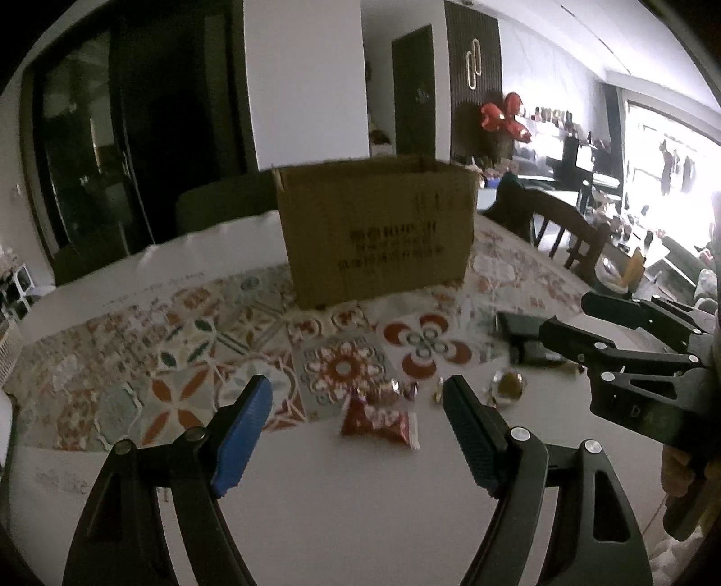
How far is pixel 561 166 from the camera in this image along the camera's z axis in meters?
2.504

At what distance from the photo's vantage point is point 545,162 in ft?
7.994

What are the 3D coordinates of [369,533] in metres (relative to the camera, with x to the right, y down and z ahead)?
(0.008, 0.152, 0.140)

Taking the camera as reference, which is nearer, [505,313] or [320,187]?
[320,187]

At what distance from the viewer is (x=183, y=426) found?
207mm

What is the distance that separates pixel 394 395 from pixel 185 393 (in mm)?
208

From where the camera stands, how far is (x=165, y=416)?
0.213 metres

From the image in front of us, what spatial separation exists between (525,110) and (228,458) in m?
3.350

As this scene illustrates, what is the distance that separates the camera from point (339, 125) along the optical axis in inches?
47.13

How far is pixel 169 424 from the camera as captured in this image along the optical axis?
20.6 cm

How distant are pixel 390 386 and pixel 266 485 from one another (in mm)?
128

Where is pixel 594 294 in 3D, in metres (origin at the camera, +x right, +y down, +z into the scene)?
(0.177, -0.009, 0.151)

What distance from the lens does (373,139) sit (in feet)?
10.597

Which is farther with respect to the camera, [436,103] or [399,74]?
[399,74]

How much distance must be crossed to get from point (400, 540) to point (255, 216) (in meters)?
0.724

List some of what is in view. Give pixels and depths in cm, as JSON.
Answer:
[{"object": "dark packet", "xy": [523, 334], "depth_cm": 26.0}, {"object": "brown candy", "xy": [509, 383], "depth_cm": 21.4}, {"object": "open cardboard box", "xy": [376, 228], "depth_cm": 28.5}, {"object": "red snack packet", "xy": [379, 419], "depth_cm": 19.5}, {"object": "patterned cloth", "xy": [180, 343], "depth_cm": 29.7}]

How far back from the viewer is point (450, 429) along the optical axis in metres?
0.200
